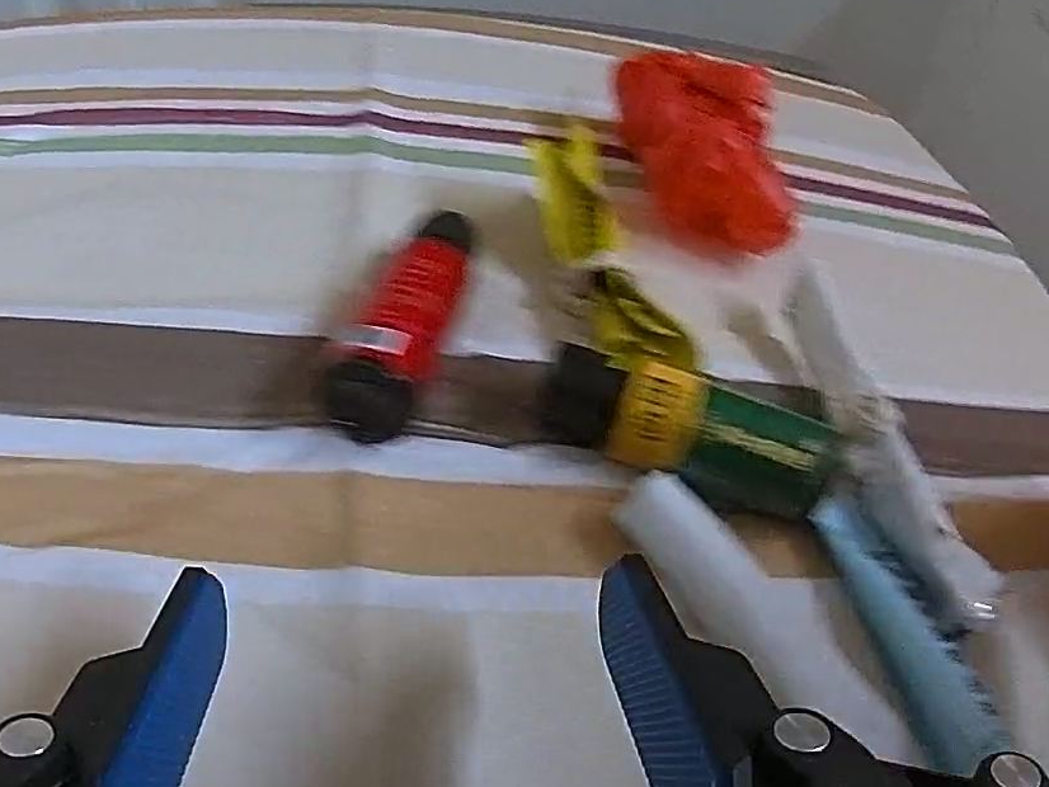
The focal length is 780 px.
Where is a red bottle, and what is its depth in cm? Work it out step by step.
Pixel: (382, 357)
Edges: (364, 306), (441, 344)
Span in pixels = sqrt((441 - 364)^2 + (344 - 306)^2) = 86 px
Real span: about 1.9 cm
Distance from the camera = focal length * real span / span in pixels = 780 * 1.9 / 86 = 17.2 cm
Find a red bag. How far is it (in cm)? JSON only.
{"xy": [692, 117], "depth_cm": 23.1}
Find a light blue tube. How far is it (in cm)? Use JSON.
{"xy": [954, 719], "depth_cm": 12.0}
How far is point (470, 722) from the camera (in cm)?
13.0
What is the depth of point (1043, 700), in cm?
13.2
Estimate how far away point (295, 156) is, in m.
0.251
